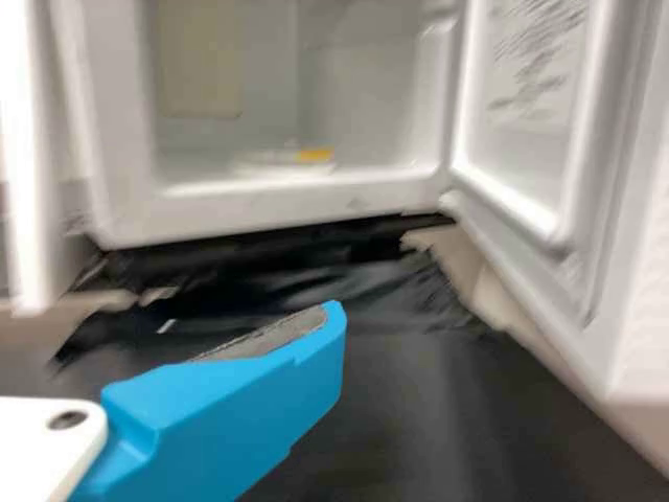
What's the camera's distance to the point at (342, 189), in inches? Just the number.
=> 15.1
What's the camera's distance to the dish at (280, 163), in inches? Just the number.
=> 15.8
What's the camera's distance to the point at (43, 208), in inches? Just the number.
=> 12.3
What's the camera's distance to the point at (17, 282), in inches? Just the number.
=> 12.1
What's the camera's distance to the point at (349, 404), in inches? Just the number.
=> 8.4
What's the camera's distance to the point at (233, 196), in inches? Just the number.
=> 13.0
